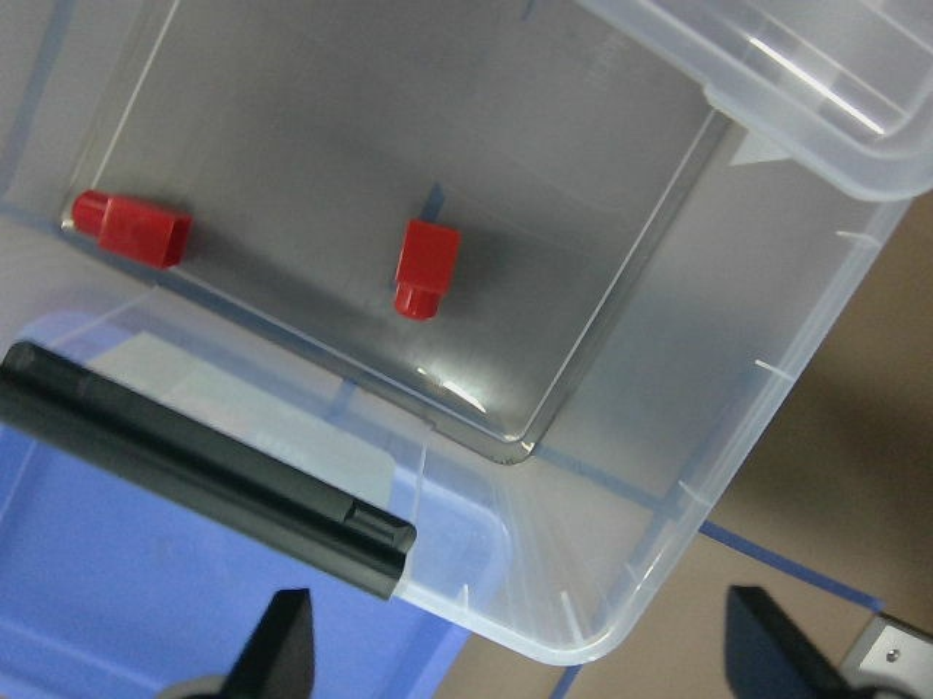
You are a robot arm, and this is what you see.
what correction lines the end effector up with the red block at (143, 232)? horizontal and vertical
(a) left: 19.5 cm and up: 10.1 cm
(b) left: 19.5 cm and down: 10.1 cm
(c) right: 19.5 cm and down: 10.1 cm
(d) right: 19.5 cm and up: 10.1 cm
Answer:
a
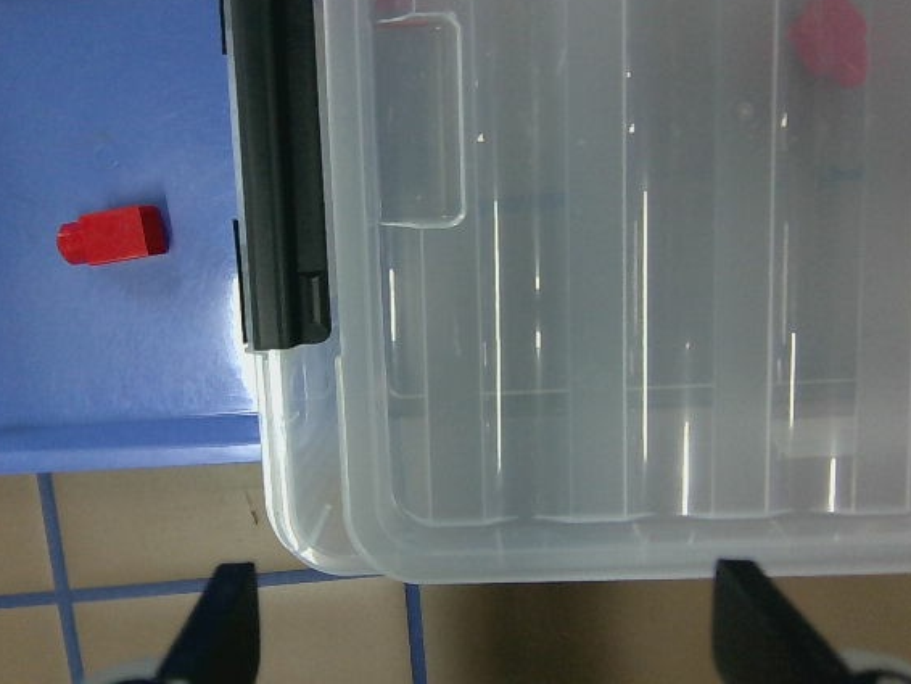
what correction lines the end effector up with the red block at (129, 232)? horizontal and vertical
(a) left: 19.6 cm and down: 6.8 cm
(b) right: 19.6 cm and down: 6.8 cm
(c) left: 19.6 cm and up: 6.8 cm
(d) right: 19.6 cm and up: 6.8 cm
Answer:
c
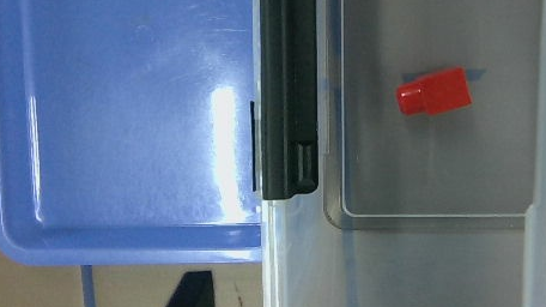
what correction lines the end effector up with the red block at (441, 91)? horizontal and vertical
(a) left: 6.6 cm and up: 1.4 cm
(b) right: 6.6 cm and up: 1.4 cm
Answer:
b
